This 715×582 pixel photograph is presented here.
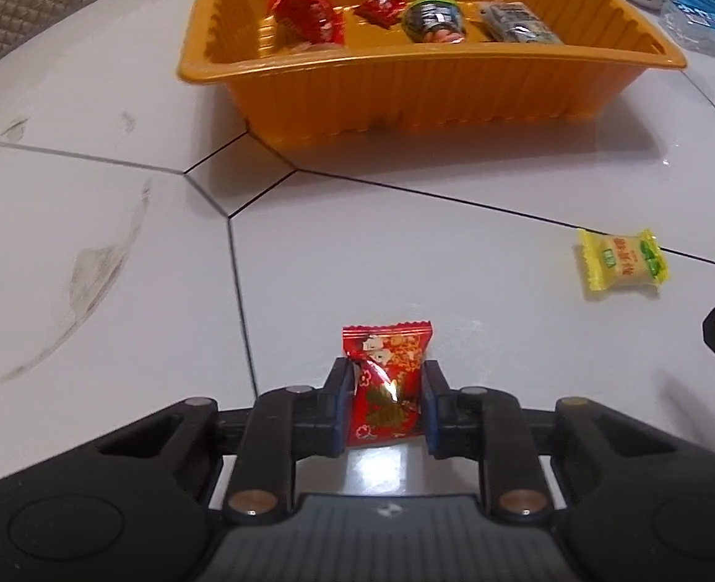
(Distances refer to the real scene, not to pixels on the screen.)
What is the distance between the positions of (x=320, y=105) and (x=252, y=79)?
1.59 inches

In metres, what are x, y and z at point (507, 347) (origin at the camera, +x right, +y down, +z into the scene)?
(0.063, 0.024, 0.187)

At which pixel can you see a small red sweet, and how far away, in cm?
(379, 6), 29.5 cm

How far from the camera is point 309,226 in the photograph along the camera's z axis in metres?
0.22

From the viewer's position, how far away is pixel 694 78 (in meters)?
0.30

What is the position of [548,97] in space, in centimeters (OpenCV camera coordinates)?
(10.8, -11.0, 23.1)

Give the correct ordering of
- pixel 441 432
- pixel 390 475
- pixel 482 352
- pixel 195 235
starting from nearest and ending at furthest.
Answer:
pixel 441 432 < pixel 390 475 < pixel 482 352 < pixel 195 235

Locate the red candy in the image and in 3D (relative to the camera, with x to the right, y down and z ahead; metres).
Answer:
[385,383], at (0.009, 0.031, 0.153)

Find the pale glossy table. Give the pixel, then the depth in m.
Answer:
(463, 250), 0.211 m

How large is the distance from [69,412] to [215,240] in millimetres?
108

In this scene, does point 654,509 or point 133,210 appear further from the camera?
point 133,210

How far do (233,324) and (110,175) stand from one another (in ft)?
0.43

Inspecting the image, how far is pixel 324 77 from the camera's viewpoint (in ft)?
0.64

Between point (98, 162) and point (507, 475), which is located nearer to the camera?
point (507, 475)

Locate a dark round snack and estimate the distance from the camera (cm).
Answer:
(433, 22), 27.6 cm

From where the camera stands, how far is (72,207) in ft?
0.74

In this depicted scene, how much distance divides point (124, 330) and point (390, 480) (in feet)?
0.43

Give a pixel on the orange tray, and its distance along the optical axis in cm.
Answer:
[426,95], 21.9 cm

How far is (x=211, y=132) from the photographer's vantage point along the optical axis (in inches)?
9.92

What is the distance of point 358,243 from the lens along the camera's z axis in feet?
0.70

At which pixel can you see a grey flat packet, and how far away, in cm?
(519, 23), 27.2 cm

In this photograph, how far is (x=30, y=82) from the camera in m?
0.30

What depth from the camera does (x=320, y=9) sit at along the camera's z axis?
10.65 inches
